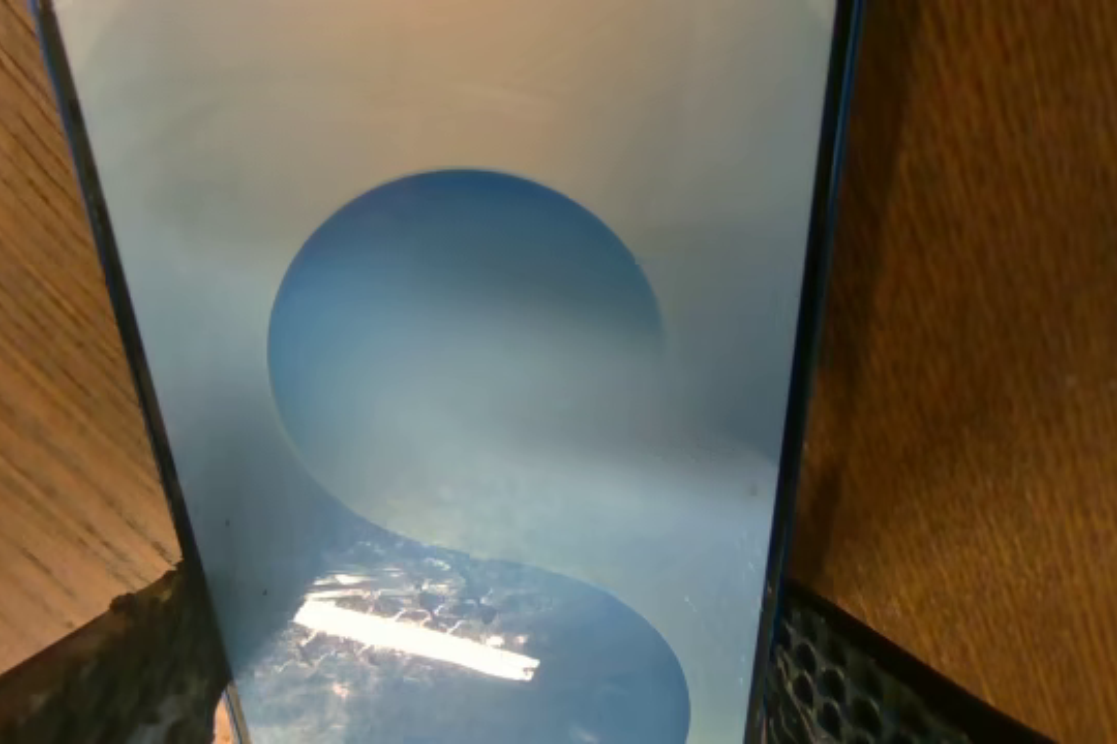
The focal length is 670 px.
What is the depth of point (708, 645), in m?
0.092
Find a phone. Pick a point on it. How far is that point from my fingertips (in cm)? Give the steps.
Where the fingertips would meet: pixel (496, 611), depth ≈ 9.5 cm
Phone: pixel (464, 207), depth ≈ 7.2 cm
Forward = object depth − fingertip depth = 7.2 − 9.5 = -2.3 cm
Right of the fingertips ≈ -0.3 cm
Down from the fingertips ≈ -5.2 cm
Total distance = √(forward² + right² + down²) = √((-2.3)² + (-0.3)² + (-5.2)²) = 5.7 cm
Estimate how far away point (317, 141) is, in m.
0.069
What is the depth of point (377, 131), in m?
0.069
